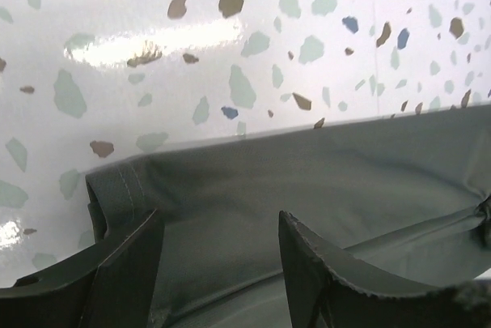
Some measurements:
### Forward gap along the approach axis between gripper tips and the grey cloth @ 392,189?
about 7.9 cm

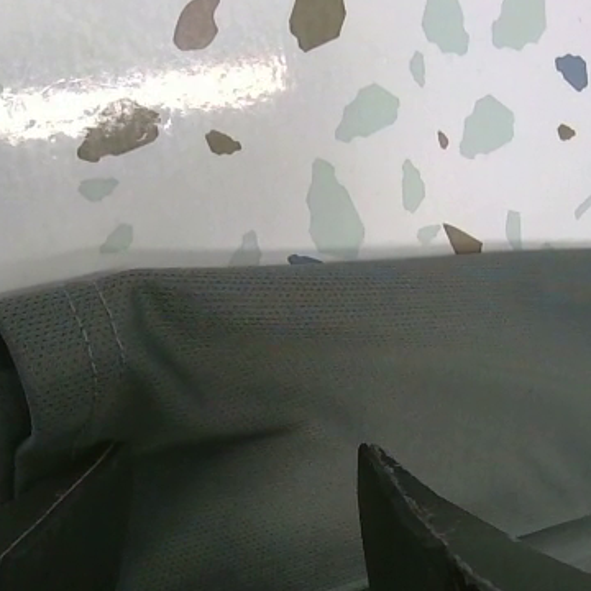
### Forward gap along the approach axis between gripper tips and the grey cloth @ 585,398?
about 5.8 cm

